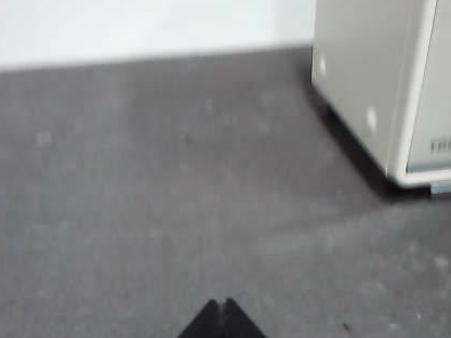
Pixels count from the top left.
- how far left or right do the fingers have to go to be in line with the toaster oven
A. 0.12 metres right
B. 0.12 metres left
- A.
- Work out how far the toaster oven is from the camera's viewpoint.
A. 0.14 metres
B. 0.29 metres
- B.
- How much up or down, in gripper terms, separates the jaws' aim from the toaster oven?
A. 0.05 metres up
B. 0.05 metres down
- A.
